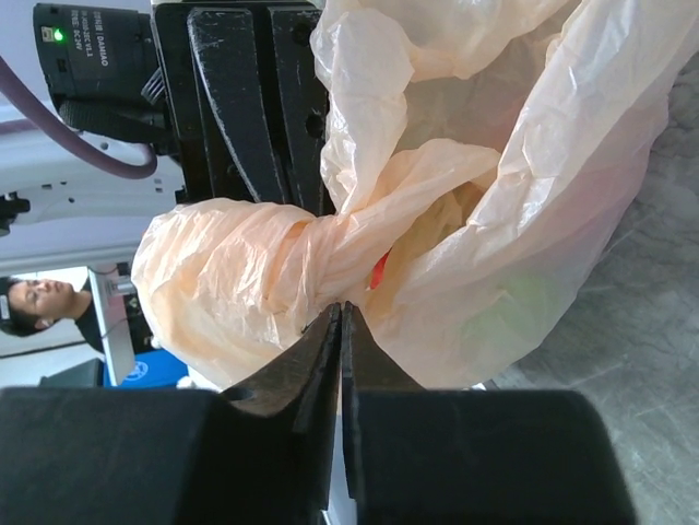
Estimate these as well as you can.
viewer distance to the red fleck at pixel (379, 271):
153mm
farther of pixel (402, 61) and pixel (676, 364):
pixel (676, 364)
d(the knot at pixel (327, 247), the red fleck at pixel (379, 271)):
22mm
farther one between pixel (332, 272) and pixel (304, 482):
pixel (332, 272)
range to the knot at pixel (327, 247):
144mm
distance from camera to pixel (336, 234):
144mm
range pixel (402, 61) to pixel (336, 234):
62mm
